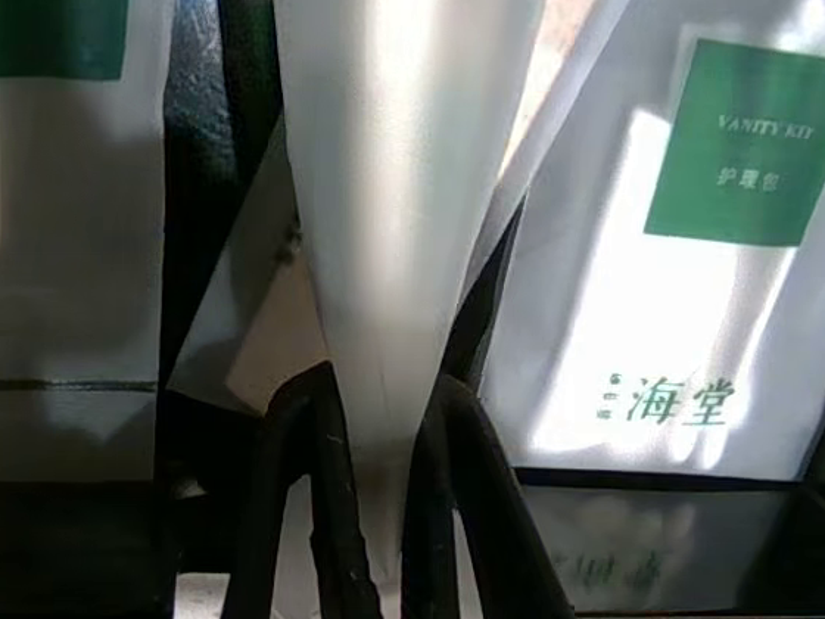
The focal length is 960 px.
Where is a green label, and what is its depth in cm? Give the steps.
Location: (760, 143)
Edge pixels: (733, 243), (784, 52)
Size in pixels = √((784 − 733)² + (243 − 52)²) = 198 px
Physical size ≈ 2.8 cm
Depth = focal length × physical size ÷ size in pixels = 960 × 2.8 ÷ 198 = 13.6 cm
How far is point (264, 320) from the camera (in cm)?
14.8
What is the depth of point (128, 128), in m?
0.13
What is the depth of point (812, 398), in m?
0.17
